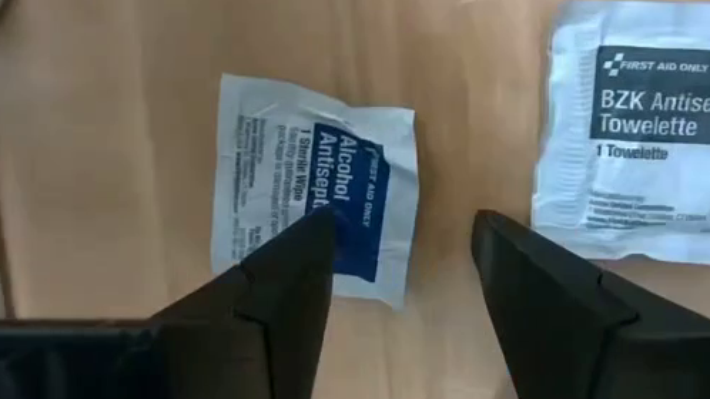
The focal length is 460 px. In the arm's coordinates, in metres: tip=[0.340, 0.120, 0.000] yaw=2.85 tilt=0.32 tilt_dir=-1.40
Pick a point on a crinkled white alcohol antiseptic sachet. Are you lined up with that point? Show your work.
Crinkled white alcohol antiseptic sachet: pixel (315, 187)
Where the gripper would land: (415, 237)
Gap right in the picture ~ -0.022 m
Gap up in the picture ~ 0.012 m
Picture right, in the arm's axes = (cos(yaw), sin(yaw)) = (cos(2.85), sin(2.85)) = (-0.958, 0.287)
Picture up, in the arm's axes = (-sin(yaw), cos(yaw)) = (-0.287, -0.958)
Move = gap right * picture right + gap up * picture up = -0.022 * (-0.958, 0.287) + 0.012 * (-0.287, -0.958) = (0.018, -0.018) m
Target = tip + move = (0.340, 0.120) + (0.018, -0.018) = (0.358, 0.102) m
Distance to move = sqrt(0.018**2 + (-0.018)**2) = 0.025 m
Lined up (within 0.02 m)? 0.025 >= 0.02, so no
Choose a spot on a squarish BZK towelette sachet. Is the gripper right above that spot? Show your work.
Squarish BZK towelette sachet: pixel (667, 130)
Where the gripper would land: (415, 237)
Gap right in the picture ~ 0.052 m
Gap up in the picture ~ 0.025 m
Picture right, in the arm's axes = (cos(yaw), sin(yaw)) = (cos(2.85), sin(2.85)) = (-0.958, 0.287)
Picture up, in the arm's axes = (-sin(yaw), cos(yaw)) = (-0.287, -0.958)
Move = gap right * picture right + gap up * picture up = 0.052 * (-0.958, 0.287) + 0.025 * (-0.287, -0.958) = (-0.057, -0.009) m
Target = tip + move = (0.340, 0.120) + (-0.057, -0.009) = (0.283, 0.111) m
Distance to move = sqrt((-0.057)**2 + (-0.009)**2) = 0.058 m
Lined up (within 0.02 m)? 0.058 >= 0.02, so no
